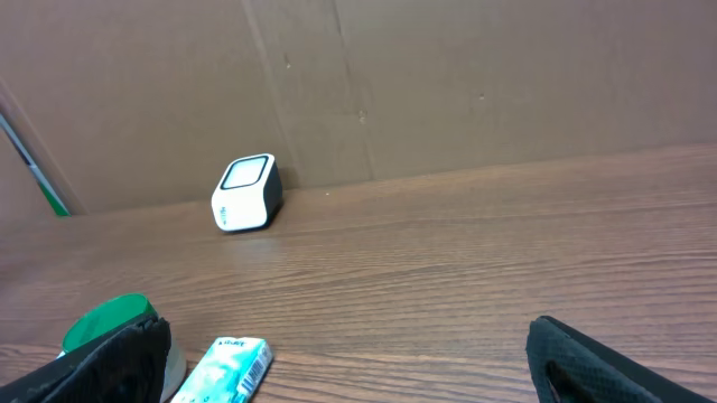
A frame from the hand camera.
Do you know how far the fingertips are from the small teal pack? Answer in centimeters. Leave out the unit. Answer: 25.0
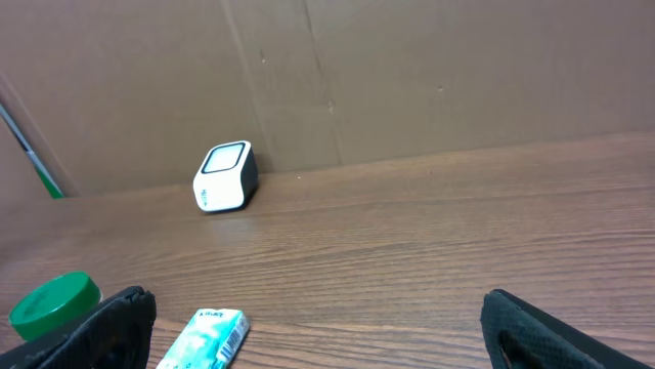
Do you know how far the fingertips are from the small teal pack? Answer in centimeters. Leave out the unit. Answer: 24.9
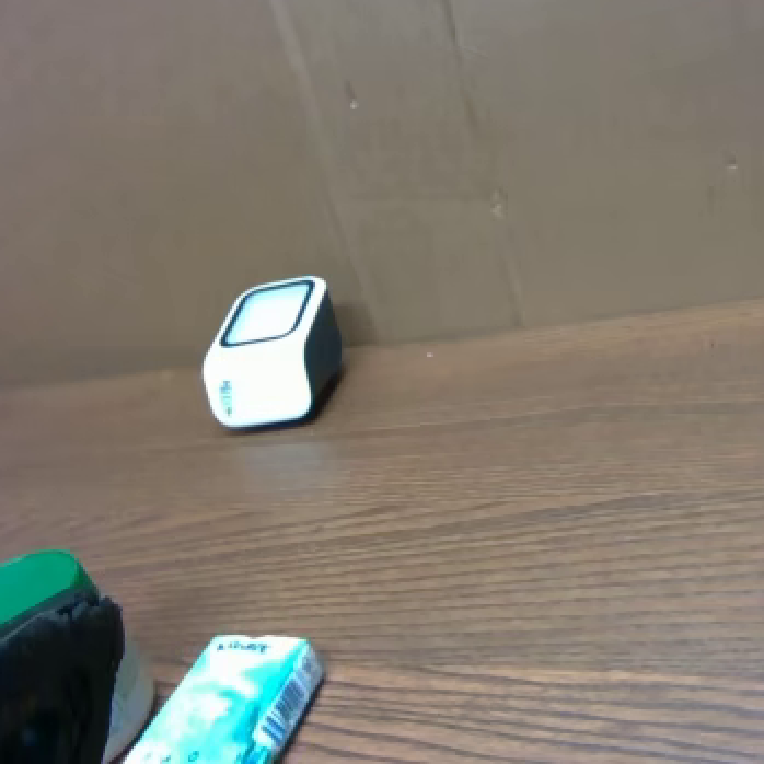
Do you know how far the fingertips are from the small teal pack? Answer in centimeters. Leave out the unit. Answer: 25.0
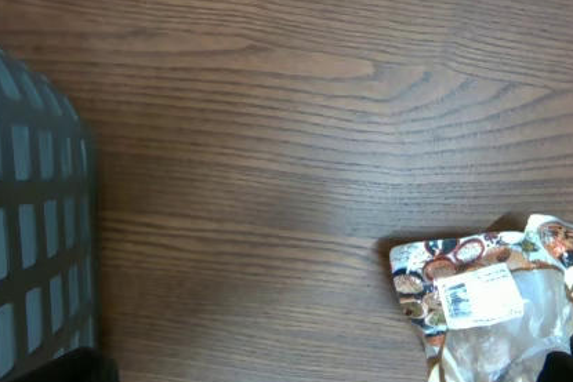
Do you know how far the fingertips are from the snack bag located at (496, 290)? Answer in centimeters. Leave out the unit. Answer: 22.4
